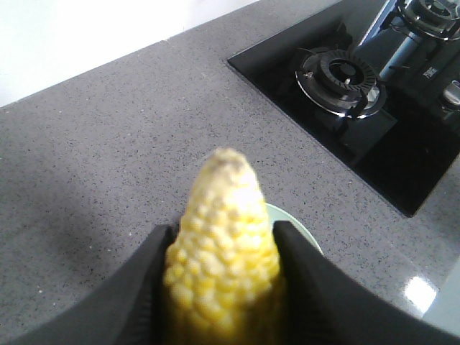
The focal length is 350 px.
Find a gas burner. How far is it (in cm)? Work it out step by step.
Location: (339, 82)
Opposite edges: (302, 64), (382, 104)
Span in the image = sqrt((382 - 302)^2 + (104 - 64)^2) = 89 px
Real span ≈ 16.2 cm
Depth = focal length * real span / span in the image = 350 * 16.2 / 89 = 63.7 cm
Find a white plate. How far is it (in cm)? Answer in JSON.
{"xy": [277, 213], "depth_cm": 46.1}
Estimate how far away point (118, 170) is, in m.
0.481
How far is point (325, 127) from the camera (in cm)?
59.7
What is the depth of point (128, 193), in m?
0.465
